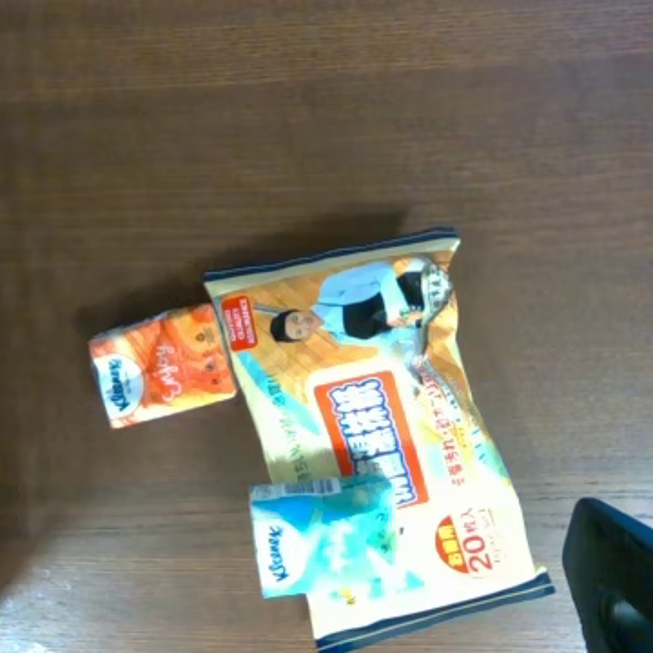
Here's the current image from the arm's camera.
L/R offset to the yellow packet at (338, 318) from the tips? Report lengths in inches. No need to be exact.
1 inch right

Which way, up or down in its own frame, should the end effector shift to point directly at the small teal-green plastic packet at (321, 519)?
down

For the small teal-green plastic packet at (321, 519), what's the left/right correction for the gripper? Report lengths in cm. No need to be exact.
2 centimetres right

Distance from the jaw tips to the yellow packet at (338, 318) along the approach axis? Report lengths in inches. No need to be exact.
8 inches

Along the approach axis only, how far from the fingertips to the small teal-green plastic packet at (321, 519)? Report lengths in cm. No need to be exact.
15 centimetres

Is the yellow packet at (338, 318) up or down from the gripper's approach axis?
down

